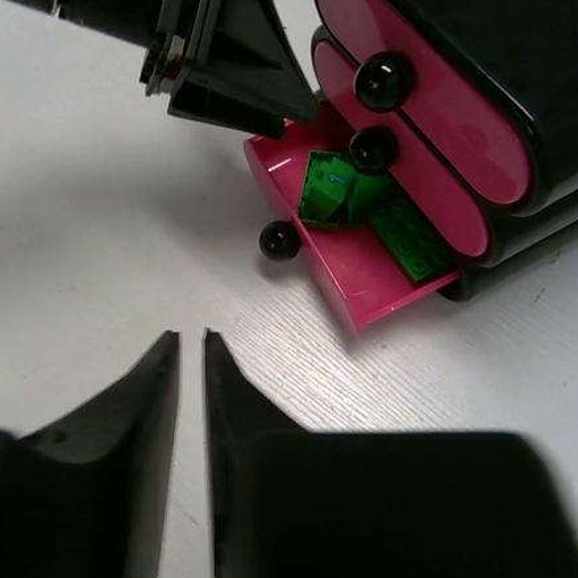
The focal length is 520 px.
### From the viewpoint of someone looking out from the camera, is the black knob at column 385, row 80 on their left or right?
right

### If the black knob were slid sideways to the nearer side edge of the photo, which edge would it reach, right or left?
right

